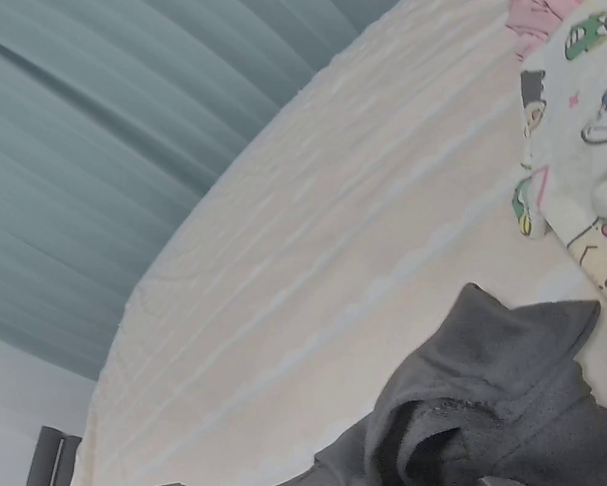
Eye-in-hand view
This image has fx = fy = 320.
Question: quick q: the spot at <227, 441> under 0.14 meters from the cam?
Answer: no

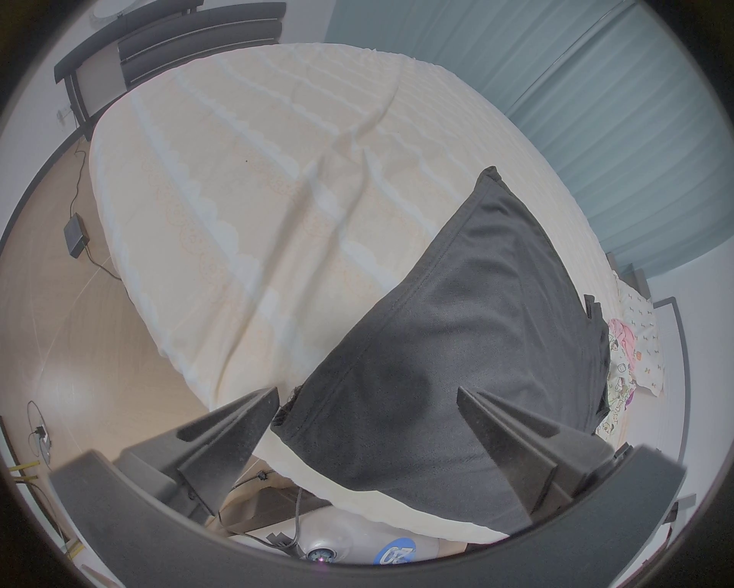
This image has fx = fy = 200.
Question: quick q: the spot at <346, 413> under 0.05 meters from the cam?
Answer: no

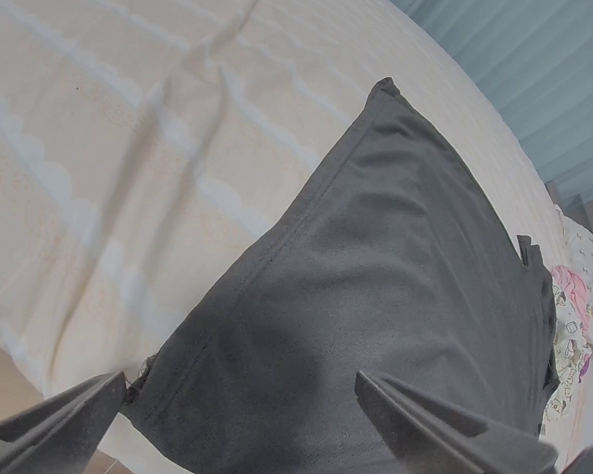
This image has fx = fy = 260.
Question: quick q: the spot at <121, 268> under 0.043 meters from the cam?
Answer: no

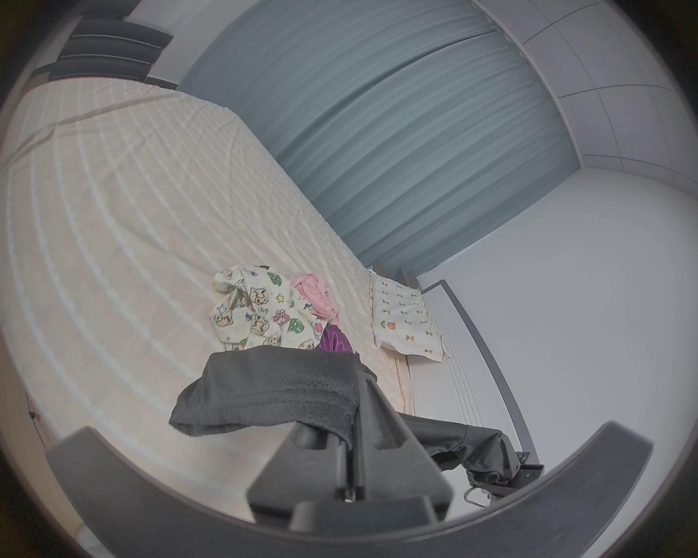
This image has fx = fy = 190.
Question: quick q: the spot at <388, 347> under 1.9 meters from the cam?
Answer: yes

